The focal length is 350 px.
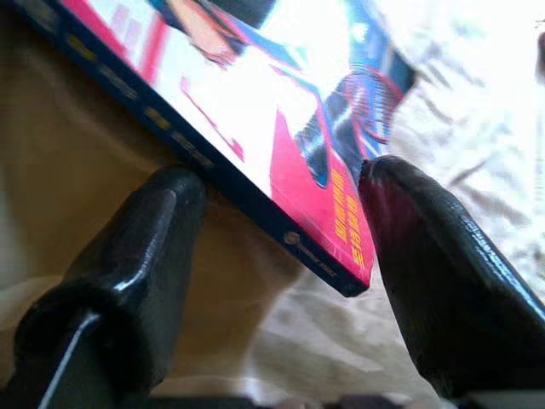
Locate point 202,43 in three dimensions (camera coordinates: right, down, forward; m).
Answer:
(-0.019, -0.042, 0.092)

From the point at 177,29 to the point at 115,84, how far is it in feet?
0.08

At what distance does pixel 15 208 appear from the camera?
0.254ft

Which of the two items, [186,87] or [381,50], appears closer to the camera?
[186,87]

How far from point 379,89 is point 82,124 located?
140 mm

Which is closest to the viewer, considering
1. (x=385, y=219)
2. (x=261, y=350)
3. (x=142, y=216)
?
(x=142, y=216)

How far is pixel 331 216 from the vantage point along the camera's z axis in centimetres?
11.4

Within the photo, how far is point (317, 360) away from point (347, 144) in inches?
3.31

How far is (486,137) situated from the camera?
11.21 inches

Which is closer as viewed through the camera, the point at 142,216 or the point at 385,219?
the point at 142,216

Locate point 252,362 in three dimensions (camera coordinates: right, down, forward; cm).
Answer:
(-0.6, 5.2, 10.9)

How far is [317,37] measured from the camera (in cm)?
14.1

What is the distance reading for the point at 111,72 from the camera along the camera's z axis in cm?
7.4

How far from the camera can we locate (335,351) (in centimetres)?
13.0

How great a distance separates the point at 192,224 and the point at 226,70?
4.6cm

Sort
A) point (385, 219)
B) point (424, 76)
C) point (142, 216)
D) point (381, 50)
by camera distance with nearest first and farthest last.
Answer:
1. point (142, 216)
2. point (385, 219)
3. point (381, 50)
4. point (424, 76)

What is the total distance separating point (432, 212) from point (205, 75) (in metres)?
0.06

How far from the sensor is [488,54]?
323 millimetres

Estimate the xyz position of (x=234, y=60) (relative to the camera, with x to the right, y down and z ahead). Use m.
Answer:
(-0.011, -0.041, 0.101)

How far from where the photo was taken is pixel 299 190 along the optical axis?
0.11 meters

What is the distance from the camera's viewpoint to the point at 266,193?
0.10m

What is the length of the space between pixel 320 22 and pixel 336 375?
0.474 feet

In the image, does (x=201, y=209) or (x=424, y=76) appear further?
(x=424, y=76)
